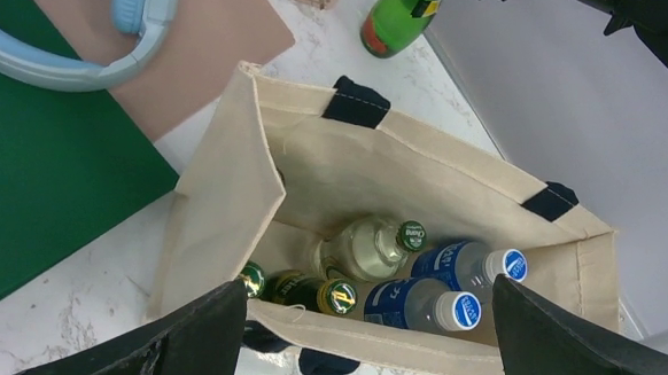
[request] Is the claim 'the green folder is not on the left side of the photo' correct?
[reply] No
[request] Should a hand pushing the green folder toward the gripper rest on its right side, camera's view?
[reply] No
